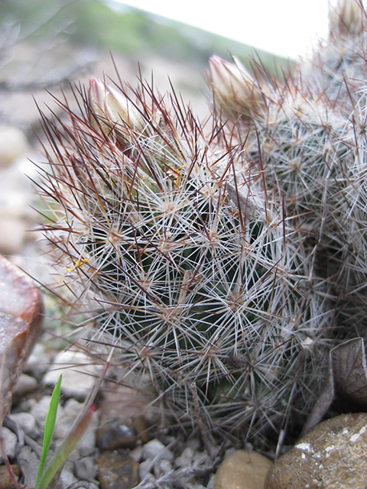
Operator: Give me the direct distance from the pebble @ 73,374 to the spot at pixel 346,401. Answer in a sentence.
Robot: The distance of the pebble @ 73,374 from the spot at pixel 346,401 is about 7.0 centimeters.
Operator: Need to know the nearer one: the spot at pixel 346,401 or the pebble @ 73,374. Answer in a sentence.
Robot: Of the spot at pixel 346,401 and the pebble @ 73,374, nearest the camera position is the spot at pixel 346,401.
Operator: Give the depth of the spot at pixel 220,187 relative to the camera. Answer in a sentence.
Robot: In this image, the depth of the spot at pixel 220,187 is roughly 10.3 centimeters.
